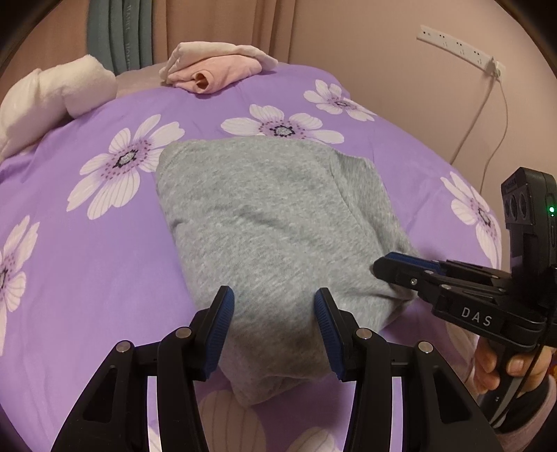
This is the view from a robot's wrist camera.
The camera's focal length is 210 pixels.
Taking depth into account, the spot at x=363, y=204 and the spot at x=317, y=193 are 0.05 metres apart.
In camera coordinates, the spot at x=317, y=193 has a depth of 0.19 metres.
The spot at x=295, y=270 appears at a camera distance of 0.13 metres.
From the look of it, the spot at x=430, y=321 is 0.16 metres from the camera.
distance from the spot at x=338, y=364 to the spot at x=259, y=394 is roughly 0.07 metres
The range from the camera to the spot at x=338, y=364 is 0.07 metres.
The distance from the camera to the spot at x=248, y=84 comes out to 0.45 metres.
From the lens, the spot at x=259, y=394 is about 0.11 metres away.
